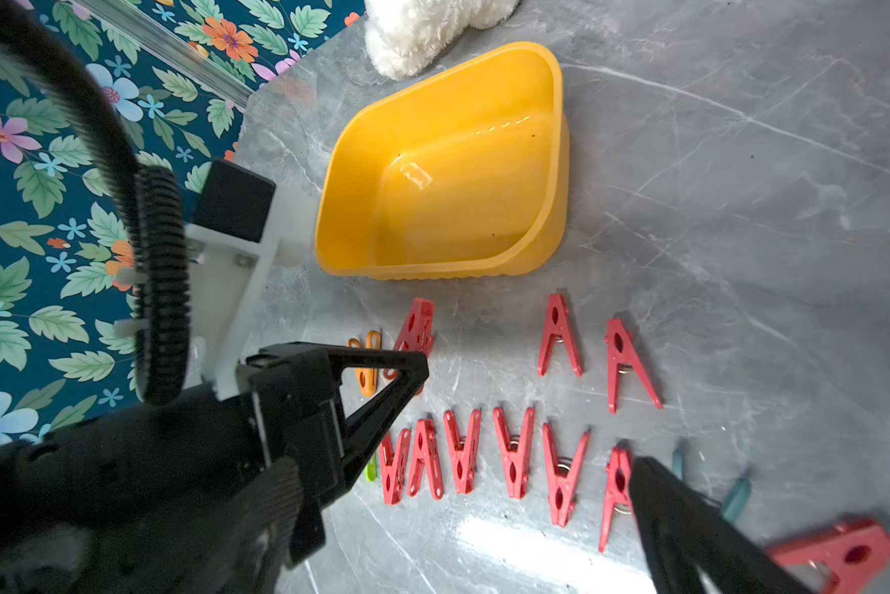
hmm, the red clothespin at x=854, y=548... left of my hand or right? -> right
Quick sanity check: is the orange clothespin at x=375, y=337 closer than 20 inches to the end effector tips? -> yes
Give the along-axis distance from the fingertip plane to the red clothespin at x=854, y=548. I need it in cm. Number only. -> 2.7
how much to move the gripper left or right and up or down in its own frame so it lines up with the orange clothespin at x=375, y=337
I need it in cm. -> left: 8.0 / down: 11.2
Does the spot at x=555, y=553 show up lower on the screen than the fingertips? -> yes
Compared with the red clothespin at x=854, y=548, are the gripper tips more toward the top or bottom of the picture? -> top
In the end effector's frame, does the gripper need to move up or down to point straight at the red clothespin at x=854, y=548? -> down
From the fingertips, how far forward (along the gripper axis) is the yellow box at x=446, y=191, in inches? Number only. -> 11.0
